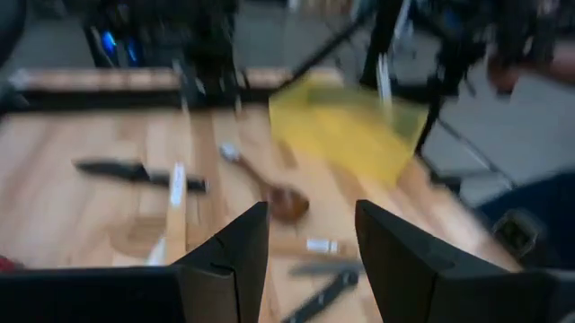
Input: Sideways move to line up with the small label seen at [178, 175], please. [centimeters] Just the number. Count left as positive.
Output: +17.8
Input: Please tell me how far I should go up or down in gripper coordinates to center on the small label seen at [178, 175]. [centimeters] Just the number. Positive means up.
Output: -10.9
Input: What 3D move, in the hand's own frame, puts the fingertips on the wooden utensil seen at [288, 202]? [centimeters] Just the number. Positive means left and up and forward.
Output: +1.2, -13.4, +27.0
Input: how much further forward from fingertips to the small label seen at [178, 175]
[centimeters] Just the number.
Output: 30.8
